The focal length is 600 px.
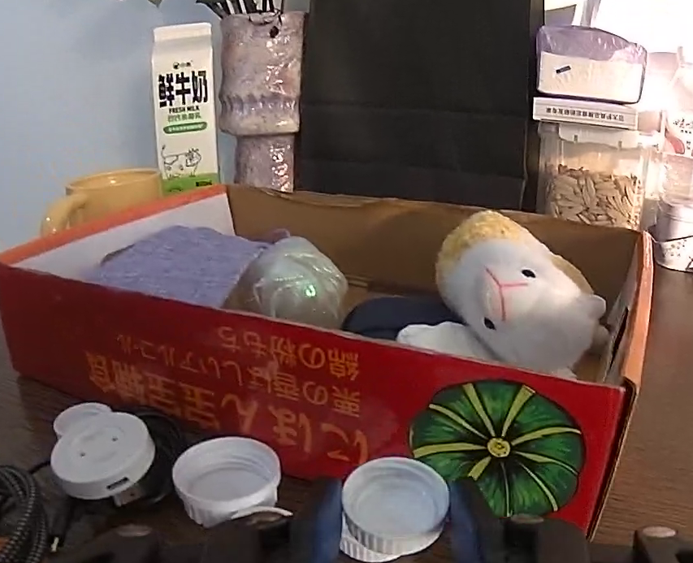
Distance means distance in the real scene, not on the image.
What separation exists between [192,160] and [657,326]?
0.528 meters

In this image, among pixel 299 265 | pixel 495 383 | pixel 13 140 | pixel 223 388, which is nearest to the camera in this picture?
pixel 495 383

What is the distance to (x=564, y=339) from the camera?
0.242 meters

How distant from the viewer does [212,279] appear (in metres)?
0.322

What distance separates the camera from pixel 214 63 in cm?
69.0

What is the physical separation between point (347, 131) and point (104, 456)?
51.2 cm

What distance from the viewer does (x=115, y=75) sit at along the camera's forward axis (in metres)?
0.905

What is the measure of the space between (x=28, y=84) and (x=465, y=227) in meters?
1.026

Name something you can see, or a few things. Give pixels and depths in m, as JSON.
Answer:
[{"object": "box wall", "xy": [232, 387], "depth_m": 0.229}, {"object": "disc", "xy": [101, 457], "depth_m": 0.199}]

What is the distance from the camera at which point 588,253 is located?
365mm

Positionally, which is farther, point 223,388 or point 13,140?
point 13,140

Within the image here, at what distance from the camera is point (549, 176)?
1.880 feet

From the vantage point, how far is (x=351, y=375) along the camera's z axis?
0.200m

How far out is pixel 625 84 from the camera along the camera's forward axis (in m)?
0.495

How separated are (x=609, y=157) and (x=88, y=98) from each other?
0.831 metres

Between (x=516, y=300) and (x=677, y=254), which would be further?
(x=677, y=254)

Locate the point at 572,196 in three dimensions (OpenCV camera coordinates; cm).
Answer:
(21.7, -8.7, 55.7)

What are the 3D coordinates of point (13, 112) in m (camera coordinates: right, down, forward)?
(-0.664, -0.350, 1.041)
